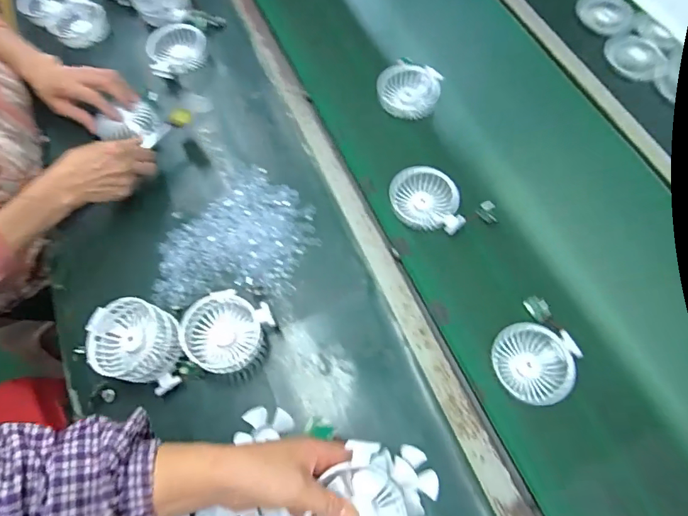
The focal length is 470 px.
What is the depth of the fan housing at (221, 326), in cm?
57.1
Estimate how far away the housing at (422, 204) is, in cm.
65.9
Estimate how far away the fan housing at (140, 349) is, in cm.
56.1
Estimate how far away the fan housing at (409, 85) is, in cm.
74.5
